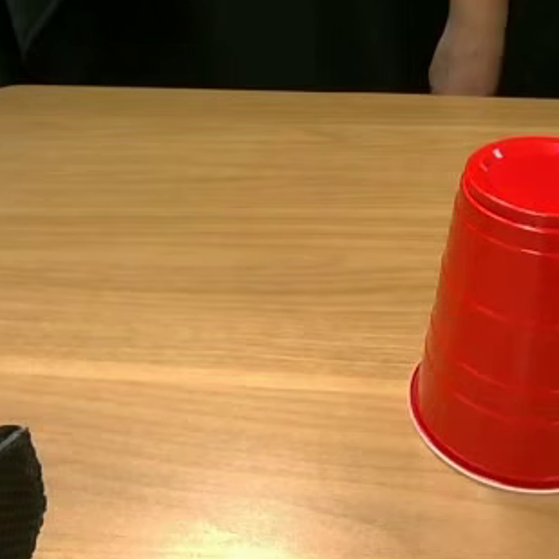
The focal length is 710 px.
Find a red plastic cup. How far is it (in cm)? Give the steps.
Pixel: (525, 373)
Edge pixels: (519, 489), (531, 138)
Apparent size = sqrt((531 - 519)**2 + (489 - 138)**2) = 351 px
Physical size ~ 13.4 cm
Depth = focal length * physical size / apparent size = 710 * 13.4 / 351 = 27.1 cm
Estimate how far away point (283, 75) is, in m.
0.662
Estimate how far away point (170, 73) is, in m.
0.674
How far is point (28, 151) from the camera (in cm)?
52.5
